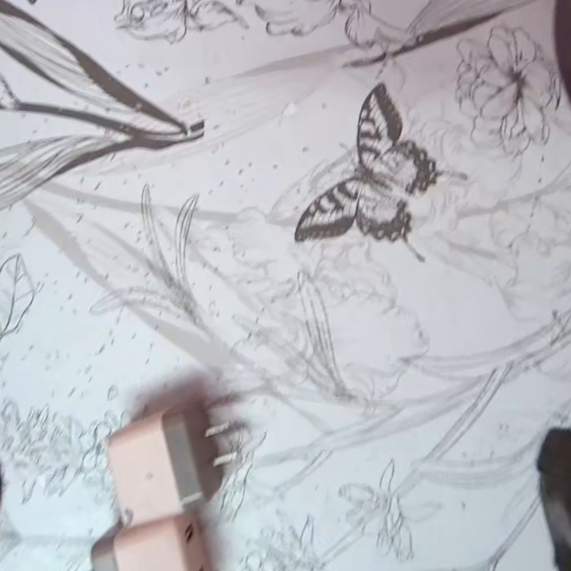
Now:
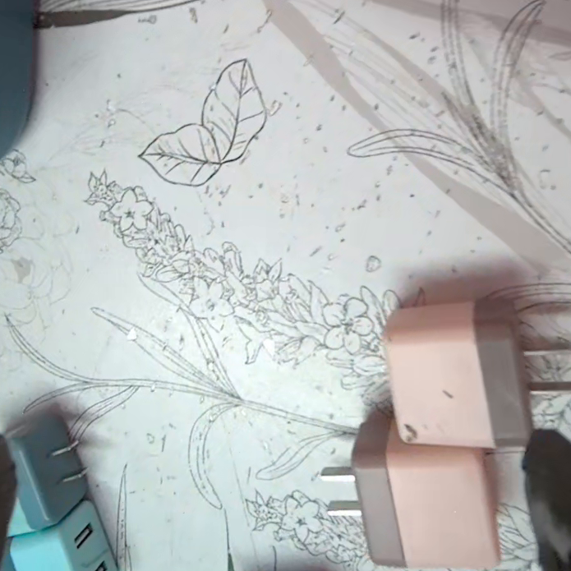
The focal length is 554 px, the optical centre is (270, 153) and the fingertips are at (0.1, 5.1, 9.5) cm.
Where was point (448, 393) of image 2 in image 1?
[150, 474]
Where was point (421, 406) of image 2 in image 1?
[134, 491]
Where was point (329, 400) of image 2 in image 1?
[87, 517]
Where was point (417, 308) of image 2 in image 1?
[140, 419]
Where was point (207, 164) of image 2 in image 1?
out of view
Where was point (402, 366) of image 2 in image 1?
[119, 462]
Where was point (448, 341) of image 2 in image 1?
[147, 433]
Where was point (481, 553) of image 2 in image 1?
out of view
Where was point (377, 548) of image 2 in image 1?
out of view
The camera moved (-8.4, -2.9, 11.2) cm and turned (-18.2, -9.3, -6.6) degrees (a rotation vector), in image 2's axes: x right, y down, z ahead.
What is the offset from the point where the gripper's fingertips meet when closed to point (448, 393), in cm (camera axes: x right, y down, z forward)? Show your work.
In image 1: (150, 474)
Lens distortion: small
Corrected for the turn = (150, 474) rotated by (18.2, 9.3, 6.6) degrees = (229, 257)
Shift in x = 229 - 448 = -219 px
Pixels from centre = 229 - 270 = -41 px
Depth = (focal length * move right - pixels from centre * move ahead) / shift = (554 * (-8.4) - (-41) * 11.2) / (-219) = (-4653.6 - (-459.2)) / (-219) = -4194.4 / (-219) = 19.2 cm
Right of the camera ~ 6.2 cm
Down from the camera ~ 7.7 cm
Offset = (right, down, depth) - fingertips = (6.2, 7.7, 19.2) - (0.1, 5.1, 9.5) = (6.1, 2.6, 9.7) cm
Is that point where the fingertips would close? no
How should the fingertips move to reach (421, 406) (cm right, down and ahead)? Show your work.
In image 1: (134, 491)
Lens distortion: small
Corrected for the turn = (134, 491) rotated by (18.2, 9.3, 6.6) degrees = (214, 267)
Shift in x = 214 - 421 = -207 px
Pixels from centre = 214 - 270 = -56 px
Depth = (focal length * move right - pixels from centre * move ahead) / shift = (554 * (-8.4) - (-56) * 11.2) / (-207) = (-4653.6 - (-627.2)) / (-207) = -4026.4 / (-207) = 19.5 cm
Right of the camera ~ 5.3 cm
Down from the camera ~ 8.3 cm
Offset = (right, down, depth) - fingertips = (5.3, 8.3, 19.5) - (0.1, 5.1, 9.5) = (5.2, 3.2, 10.0) cm
Is that point where the fingertips would close? no
